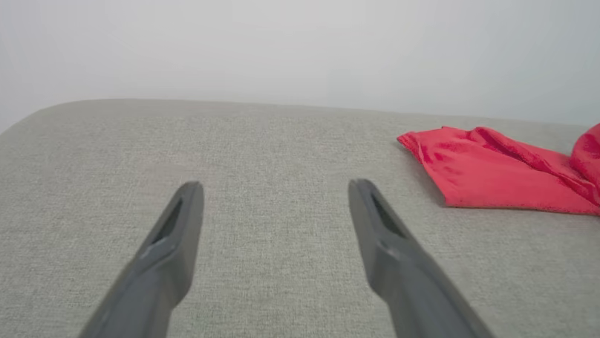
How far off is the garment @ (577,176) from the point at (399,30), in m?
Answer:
0.346
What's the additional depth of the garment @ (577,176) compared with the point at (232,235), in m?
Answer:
0.075
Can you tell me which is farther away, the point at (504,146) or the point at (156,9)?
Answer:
point at (156,9)
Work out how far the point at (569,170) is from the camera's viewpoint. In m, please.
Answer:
0.359
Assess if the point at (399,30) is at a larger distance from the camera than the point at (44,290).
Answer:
yes
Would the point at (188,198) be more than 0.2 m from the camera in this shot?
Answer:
no
